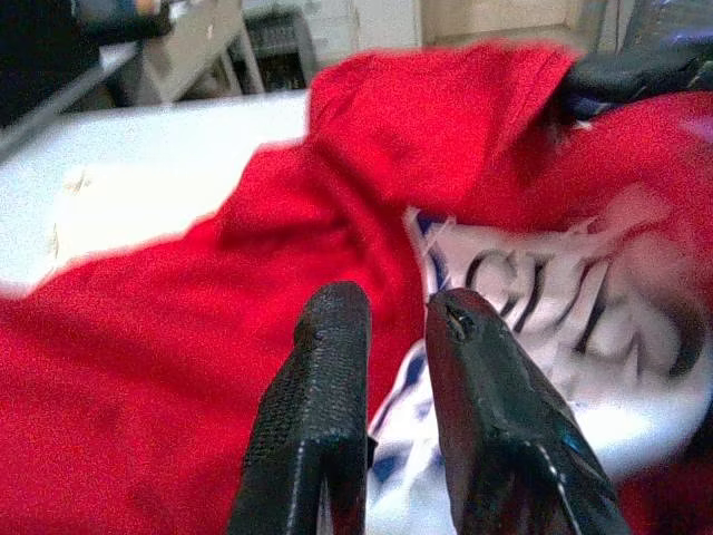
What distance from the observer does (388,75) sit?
27.5 cm

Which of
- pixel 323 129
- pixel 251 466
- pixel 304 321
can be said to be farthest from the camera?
pixel 323 129

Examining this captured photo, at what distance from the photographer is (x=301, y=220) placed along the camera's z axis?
0.262 meters

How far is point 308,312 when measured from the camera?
3.18 inches

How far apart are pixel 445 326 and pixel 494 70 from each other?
209mm

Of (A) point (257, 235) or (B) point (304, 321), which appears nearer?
(B) point (304, 321)

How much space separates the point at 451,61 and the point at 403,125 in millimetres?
55

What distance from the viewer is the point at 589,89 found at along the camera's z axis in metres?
0.201

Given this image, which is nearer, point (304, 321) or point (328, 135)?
point (304, 321)

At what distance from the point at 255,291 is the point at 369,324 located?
171 mm

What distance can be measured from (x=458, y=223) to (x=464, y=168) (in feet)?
0.091

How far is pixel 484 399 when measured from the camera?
0.063 m

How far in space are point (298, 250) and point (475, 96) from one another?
13.0 cm

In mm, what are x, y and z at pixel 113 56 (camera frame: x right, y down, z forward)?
(-459, -401, 840)

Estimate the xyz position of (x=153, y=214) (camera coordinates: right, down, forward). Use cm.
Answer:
(-18.1, -4.9, 39.7)

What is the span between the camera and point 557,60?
0.701 ft

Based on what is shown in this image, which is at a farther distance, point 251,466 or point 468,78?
point 468,78

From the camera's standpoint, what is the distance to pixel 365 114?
0.261 metres

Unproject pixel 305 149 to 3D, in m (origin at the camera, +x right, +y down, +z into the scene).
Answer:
(-0.033, -0.074, 0.279)

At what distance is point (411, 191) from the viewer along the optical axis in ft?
0.712

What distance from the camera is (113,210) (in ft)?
1.327

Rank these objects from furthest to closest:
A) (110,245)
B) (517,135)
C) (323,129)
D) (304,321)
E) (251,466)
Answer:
(110,245), (323,129), (517,135), (304,321), (251,466)

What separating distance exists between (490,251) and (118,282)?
204 millimetres
